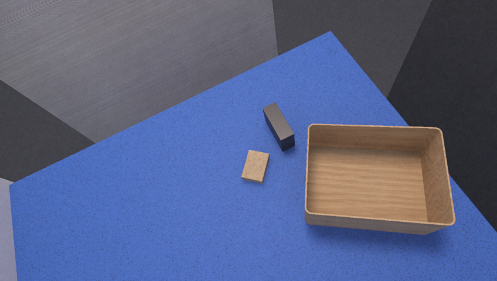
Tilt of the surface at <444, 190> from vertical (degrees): 0°
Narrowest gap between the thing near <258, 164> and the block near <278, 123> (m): 0.025 m
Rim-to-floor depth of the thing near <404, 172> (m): 0.089 m
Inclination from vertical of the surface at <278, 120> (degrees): 90°
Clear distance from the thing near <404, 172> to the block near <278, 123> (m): 0.024 m
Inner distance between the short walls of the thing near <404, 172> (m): 0.189 m
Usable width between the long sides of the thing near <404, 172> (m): 0.139 m
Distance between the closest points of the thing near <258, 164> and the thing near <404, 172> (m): 0.067 m
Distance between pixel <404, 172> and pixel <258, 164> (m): 0.249 m
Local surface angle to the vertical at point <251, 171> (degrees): 90°
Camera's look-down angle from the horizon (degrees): 64°
